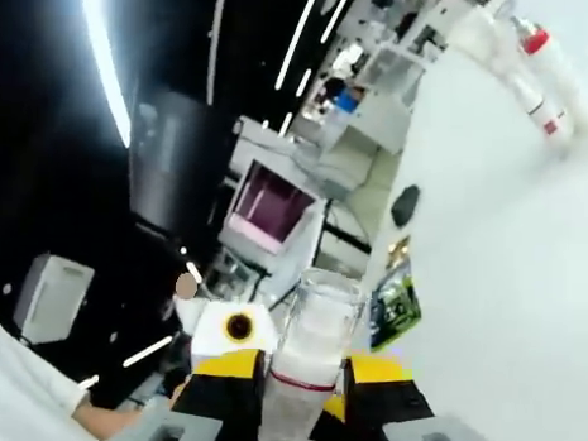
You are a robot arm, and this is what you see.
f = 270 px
Input: Can you tell me which is farther away, the spot at (180,234) or the spot at (209,134)?
(A) the spot at (209,134)
(B) the spot at (180,234)
Output: B
Input: What's the depth to the spot at (219,167)?
(A) 139.8 centimeters
(B) 196.7 centimeters
(C) 70.7 centimeters
(D) 99.4 centimeters
Output: C
Input: please estimate depth for the spot at (286,235)
(A) 150.8 centimeters
(B) 90.1 centimeters
Output: B
